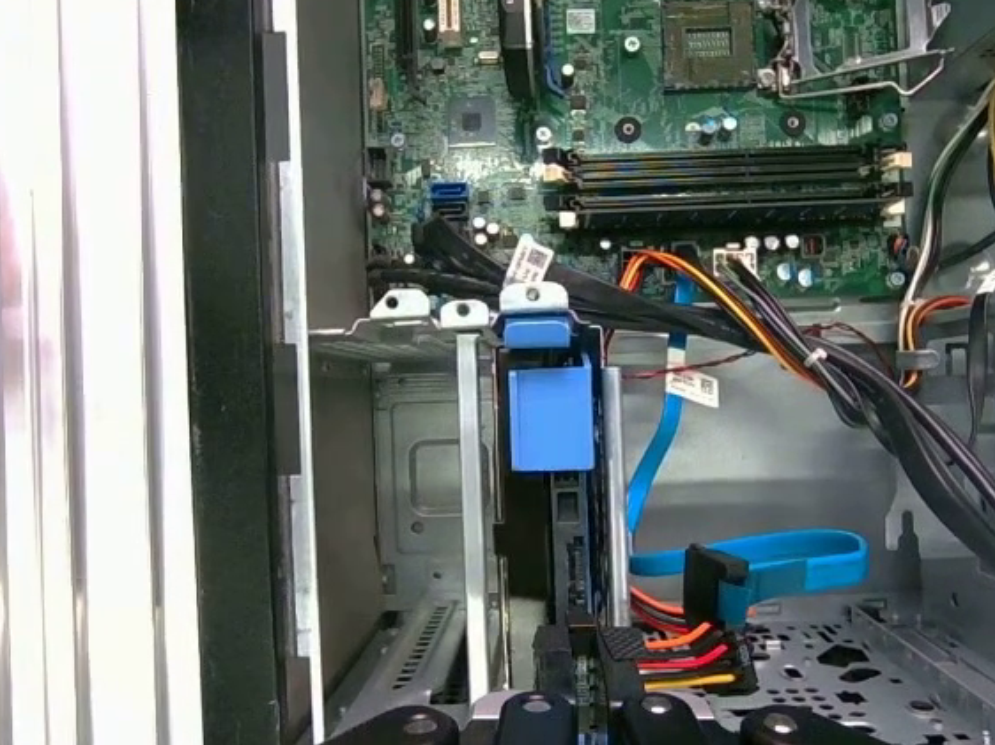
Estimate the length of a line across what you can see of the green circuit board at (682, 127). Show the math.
True size ≈ 24.5 cm
Endpoints: (367, 127), (902, 127)
Size in pixels = 902 - 367 = 535 px
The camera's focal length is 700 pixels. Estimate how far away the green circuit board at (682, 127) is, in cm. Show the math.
Distance = focal length · true size / size in pixels = 700 · 24.5 / 535 = 32.1 cm
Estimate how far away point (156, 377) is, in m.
0.34
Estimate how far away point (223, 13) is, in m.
0.17
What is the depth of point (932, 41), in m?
0.29
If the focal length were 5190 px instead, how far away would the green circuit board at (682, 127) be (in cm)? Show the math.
Distance = focal length · true size / size in pixels = 5190 · 24.5 / 535 = 237.7 cm
